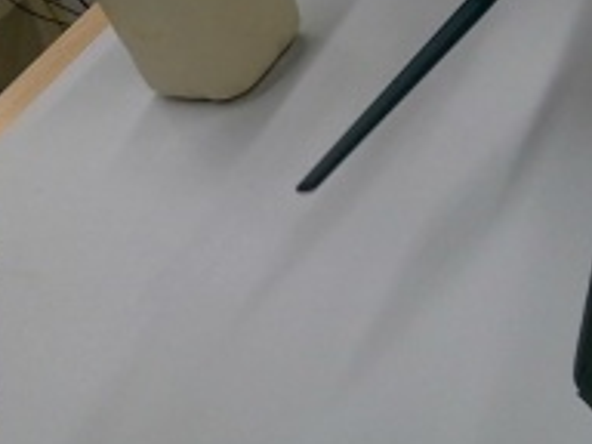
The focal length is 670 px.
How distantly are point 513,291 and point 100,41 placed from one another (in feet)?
1.23

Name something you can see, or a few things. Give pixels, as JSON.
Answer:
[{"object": "thin dark stick", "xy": [393, 97]}]

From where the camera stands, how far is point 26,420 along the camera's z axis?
0.857 feet

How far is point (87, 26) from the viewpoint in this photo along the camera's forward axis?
1.879ft

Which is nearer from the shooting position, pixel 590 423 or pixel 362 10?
pixel 590 423

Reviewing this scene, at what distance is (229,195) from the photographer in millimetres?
319

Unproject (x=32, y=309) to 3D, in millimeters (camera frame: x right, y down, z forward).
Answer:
(-126, 42, 307)

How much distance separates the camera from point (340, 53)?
0.37 metres

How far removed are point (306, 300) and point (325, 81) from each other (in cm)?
14.3

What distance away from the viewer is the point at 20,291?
0.32 m

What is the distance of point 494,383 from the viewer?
214 mm

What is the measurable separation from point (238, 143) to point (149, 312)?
0.11 m

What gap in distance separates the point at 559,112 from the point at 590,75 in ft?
0.08

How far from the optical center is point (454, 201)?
0.892ft

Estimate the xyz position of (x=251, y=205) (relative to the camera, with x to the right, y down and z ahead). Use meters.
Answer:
(-0.022, -0.008, 0.310)

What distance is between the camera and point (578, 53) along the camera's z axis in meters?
0.31

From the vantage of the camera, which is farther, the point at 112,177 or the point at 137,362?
the point at 112,177
